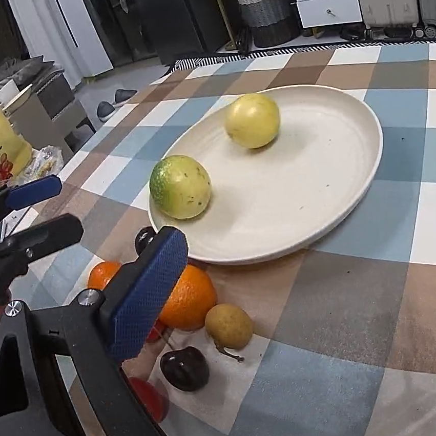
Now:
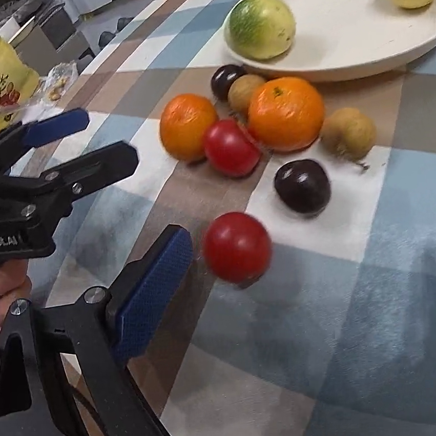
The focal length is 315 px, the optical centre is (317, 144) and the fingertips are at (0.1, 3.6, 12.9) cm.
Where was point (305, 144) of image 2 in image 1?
[193, 329]
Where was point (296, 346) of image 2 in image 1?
out of view
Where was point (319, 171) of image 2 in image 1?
[198, 359]
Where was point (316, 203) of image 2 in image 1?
[193, 385]
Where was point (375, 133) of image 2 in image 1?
[251, 329]
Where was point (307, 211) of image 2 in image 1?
[186, 388]
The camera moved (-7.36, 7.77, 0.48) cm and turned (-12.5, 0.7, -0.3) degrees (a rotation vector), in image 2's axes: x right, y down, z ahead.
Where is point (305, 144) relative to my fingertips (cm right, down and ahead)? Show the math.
In image 1: (193, 329)
Lens distortion: too large to triangulate
Estimated depth ≈ 18.1 cm
Right of the camera = (x - centre x) × depth / focal length = (305 - 317) × 18.1 / 315 = -0.7 cm
Down from the camera = (y - centre y) × depth / focal length = (144 - 144) × 18.1 / 315 = 0.0 cm
From the fingertips = (right, down, depth) - fingertips = (-0.7, 0.0, 18.1) - (0.1, 3.6, 12.9) = (-0.8, -3.6, 5.2) cm
Between the fingers? no
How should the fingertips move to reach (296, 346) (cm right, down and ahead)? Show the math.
In image 1: out of view, so can't triangulate
Estimated depth ≈ 12.1 cm
Right of the camera ≈ -0.9 cm
Down from the camera ≈ 9.1 cm
From the fingertips = (right, down, depth) - fingertips = (-0.9, 9.1, 12.1) - (0.1, 3.6, 12.9) = (-1.0, 5.5, -0.8) cm
Between the fingers? no
